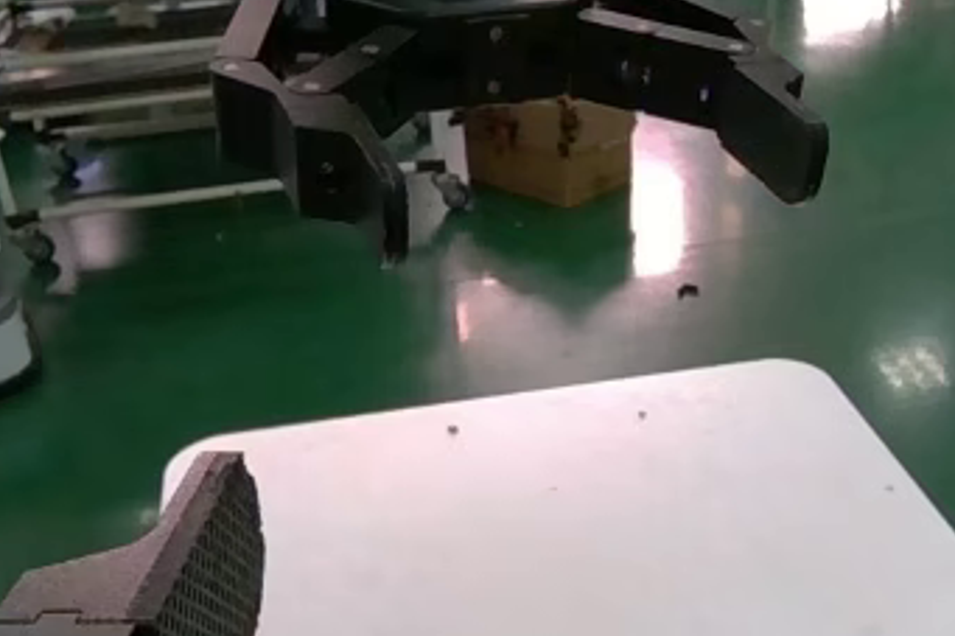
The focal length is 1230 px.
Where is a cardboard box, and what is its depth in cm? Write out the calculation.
Location: (544, 144)
Opposite edges: (469, 152), (631, 152)
Apparent size = 631 - 469 = 162 px
True size ~ 43.5 cm
Depth = focal length * true size / apparent size = 1230 * 43.5 / 162 = 330.3 cm
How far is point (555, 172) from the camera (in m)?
3.045
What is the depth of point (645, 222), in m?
2.929
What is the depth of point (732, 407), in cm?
103.7
